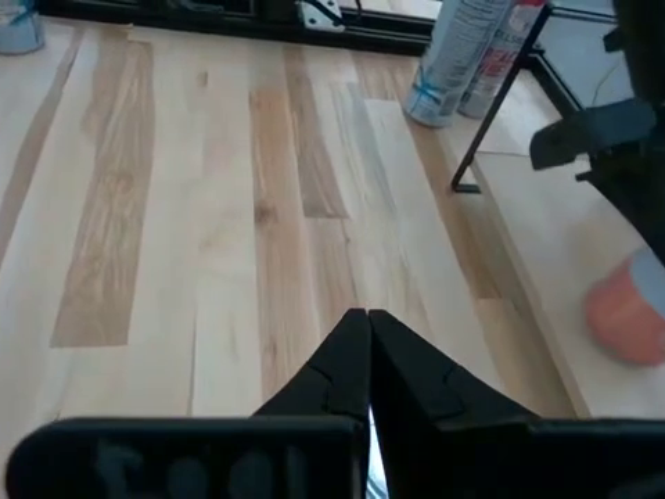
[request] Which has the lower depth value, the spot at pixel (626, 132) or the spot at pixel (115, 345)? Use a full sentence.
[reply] In this photo, of the spot at pixel (626, 132) and the spot at pixel (115, 345), the one closer to the camera is the spot at pixel (626, 132).
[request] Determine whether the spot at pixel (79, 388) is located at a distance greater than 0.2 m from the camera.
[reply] yep
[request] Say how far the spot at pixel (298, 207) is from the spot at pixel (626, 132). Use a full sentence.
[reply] The distance from the spot at pixel (298, 207) to the spot at pixel (626, 132) is 0.248 m.
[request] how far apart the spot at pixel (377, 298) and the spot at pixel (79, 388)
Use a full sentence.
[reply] distance from the spot at pixel (377, 298) to the spot at pixel (79, 388) is roughly 0.211 m
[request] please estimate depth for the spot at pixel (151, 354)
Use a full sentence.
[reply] From the look of it, the spot at pixel (151, 354) is 0.285 m from the camera.
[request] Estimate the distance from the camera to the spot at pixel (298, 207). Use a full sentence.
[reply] From the viewpoint of this photo, the spot at pixel (298, 207) is 0.396 m away.
